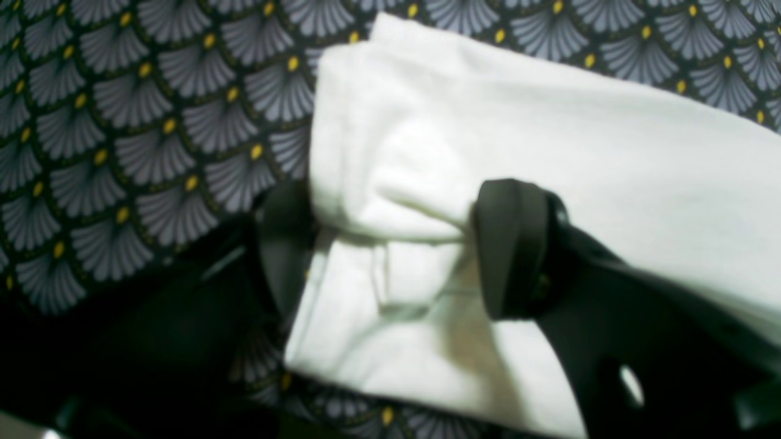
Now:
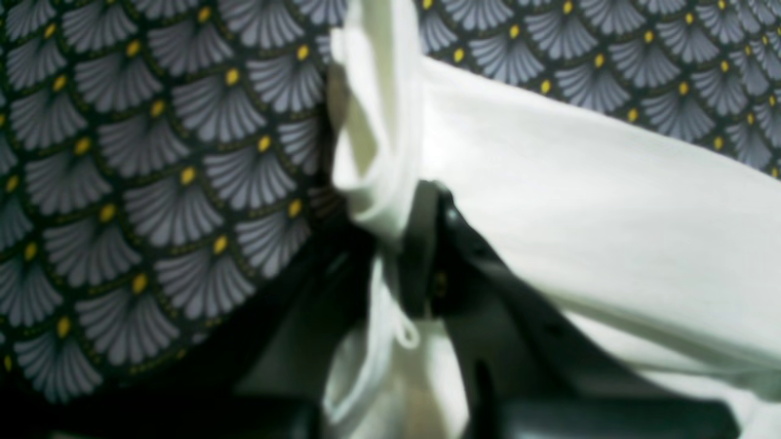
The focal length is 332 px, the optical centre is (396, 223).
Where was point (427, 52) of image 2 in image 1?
[469, 35]
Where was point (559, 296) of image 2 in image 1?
hidden
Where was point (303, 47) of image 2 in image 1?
[354, 33]
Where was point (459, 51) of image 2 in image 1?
[500, 31]
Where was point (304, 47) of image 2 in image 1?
[354, 33]
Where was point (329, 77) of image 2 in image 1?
hidden
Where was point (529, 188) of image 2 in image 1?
[567, 161]
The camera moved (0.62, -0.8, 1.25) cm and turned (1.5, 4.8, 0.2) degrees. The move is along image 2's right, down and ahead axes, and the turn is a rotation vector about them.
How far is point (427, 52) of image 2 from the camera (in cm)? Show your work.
Match in image 1: (469, 35)
Lens distortion: small
Without the rotation = (469, 35) rotated by (-1.5, -4.8, -0.2) degrees = (439, 49)
Parallax in x = 439 − 427 = 12 px
Pixels from centre = 439 − 396 = 43 px
Depth = (focal length × move right − pixels from centre × move ahead) / parallax = (332 × 0.62 − 43 × 1.25) / 12 = (205.84 − 53.75) / 12 = 152.09 / 12 = 12.7 cm
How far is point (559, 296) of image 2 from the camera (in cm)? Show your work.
Match in image 1: hidden, so can't triangulate
Depth ≈ 11.6 cm
